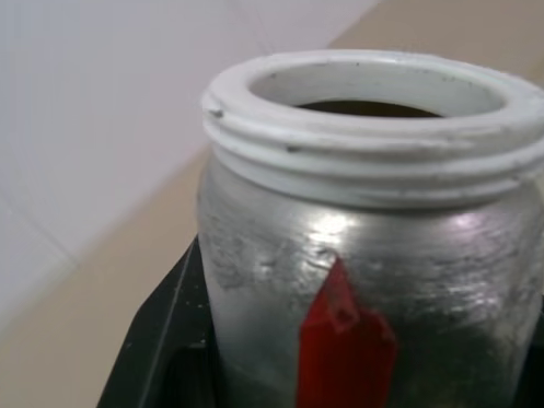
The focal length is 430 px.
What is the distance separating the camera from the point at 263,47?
24.39 inches

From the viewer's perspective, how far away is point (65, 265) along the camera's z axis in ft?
1.709

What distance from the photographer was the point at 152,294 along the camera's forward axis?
67mm

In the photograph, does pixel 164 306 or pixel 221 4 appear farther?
pixel 221 4

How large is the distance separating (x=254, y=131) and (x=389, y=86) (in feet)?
0.090

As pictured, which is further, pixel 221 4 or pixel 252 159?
pixel 221 4

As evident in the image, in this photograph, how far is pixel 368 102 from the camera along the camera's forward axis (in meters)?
0.069

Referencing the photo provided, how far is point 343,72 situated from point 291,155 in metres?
0.023

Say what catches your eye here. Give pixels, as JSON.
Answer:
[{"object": "uncapped jar", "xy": [372, 261]}]

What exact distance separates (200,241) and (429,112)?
4.1cm

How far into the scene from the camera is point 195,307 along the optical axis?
0.064m

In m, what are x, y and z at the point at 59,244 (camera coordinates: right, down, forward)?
(-0.256, 0.049, 0.531)

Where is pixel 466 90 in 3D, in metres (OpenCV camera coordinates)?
(0.029, -0.017, 0.063)

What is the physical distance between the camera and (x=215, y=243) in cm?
5.9

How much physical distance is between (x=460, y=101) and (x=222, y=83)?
0.036 m

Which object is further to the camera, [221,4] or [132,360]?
[221,4]

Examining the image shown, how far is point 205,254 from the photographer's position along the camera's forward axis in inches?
2.43

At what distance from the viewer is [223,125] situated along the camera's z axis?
2.17 inches
